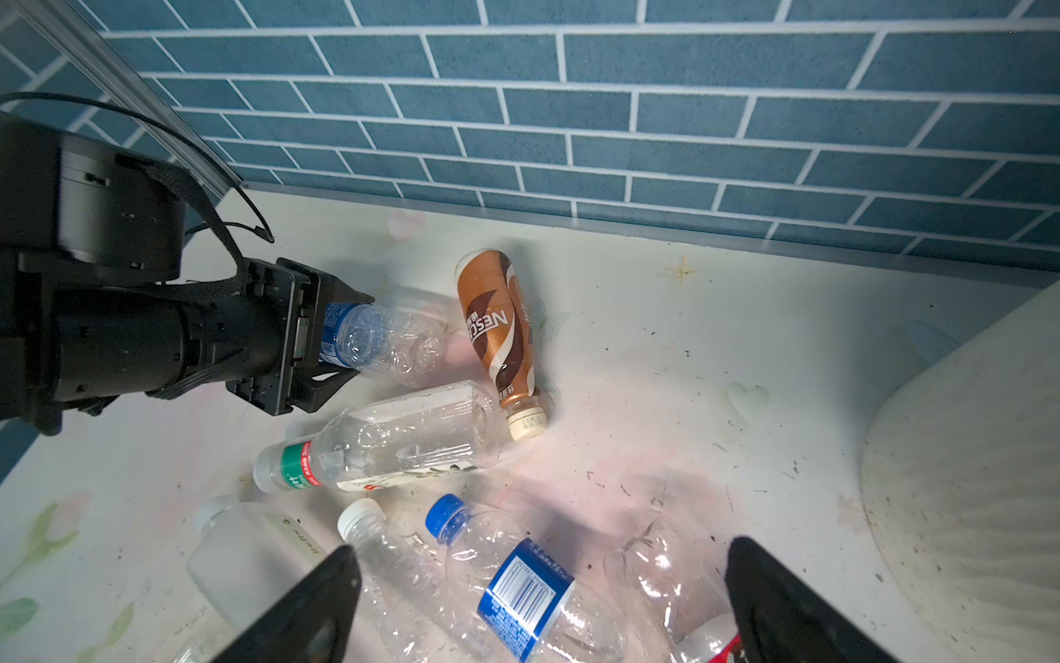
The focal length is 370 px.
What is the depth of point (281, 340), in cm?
25.5
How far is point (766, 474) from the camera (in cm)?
29.6
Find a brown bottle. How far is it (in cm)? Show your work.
Position in the image: (487, 284)
Edges: (477, 250), (530, 436)
Span in pixels = √((530 − 477)² + (436 − 250)²) = 193 px
Actual span ≈ 16.5 cm
Depth = focal length × actual span ÷ span in pixels = 370 × 16.5 ÷ 193 = 31.6 cm
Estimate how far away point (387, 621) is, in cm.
29.1
